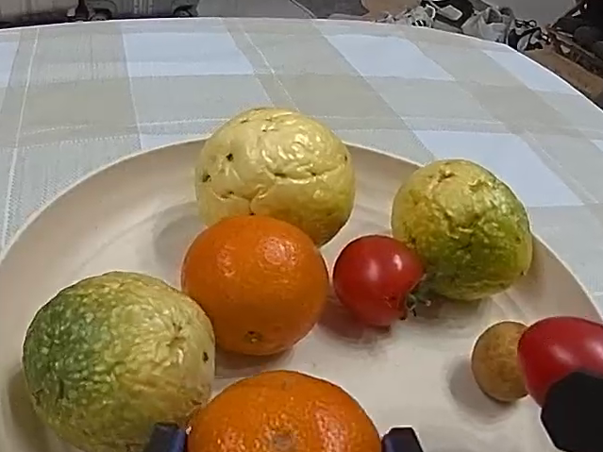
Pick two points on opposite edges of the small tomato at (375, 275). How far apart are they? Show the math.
True size: about 3.0 cm
Endpoints: (355, 323), (392, 236)
Apparent size = sqrt((392 - 355)^2 + (323 - 236)^2) = 95 px
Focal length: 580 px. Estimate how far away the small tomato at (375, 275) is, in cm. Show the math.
Distance = focal length * true size / apparent size = 580 * 3.0 / 95 = 18.3 cm
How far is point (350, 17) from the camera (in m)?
1.796
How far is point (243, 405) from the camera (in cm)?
11.3
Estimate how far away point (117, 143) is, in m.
0.259
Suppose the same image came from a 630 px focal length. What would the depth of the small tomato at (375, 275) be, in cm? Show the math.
Distance = focal length * true size / apparent size = 630 * 3.0 / 95 = 19.9 cm
